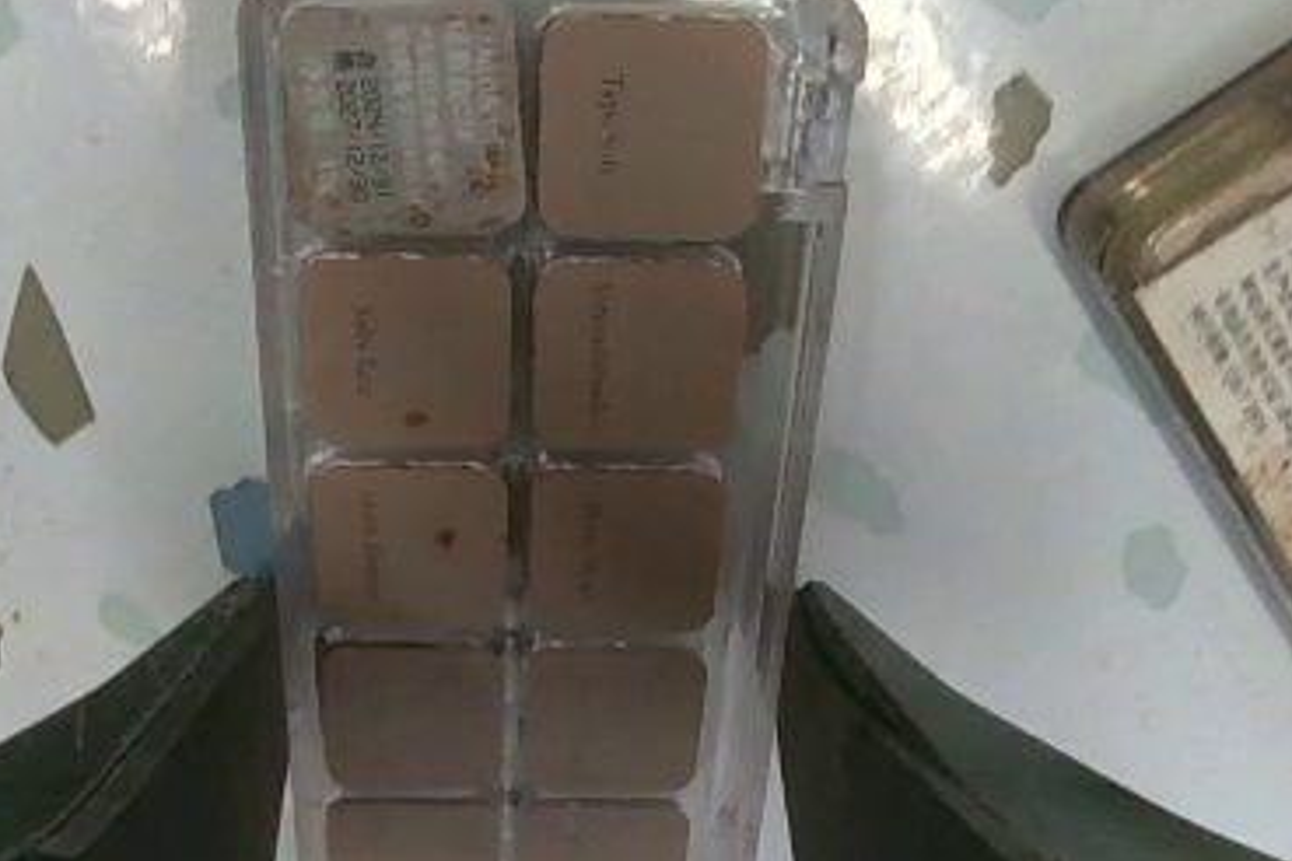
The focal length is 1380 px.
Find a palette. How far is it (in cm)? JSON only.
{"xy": [554, 180], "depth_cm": 11.7}
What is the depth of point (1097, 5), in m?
0.125
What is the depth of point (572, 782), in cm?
14.9
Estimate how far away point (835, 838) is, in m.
0.110
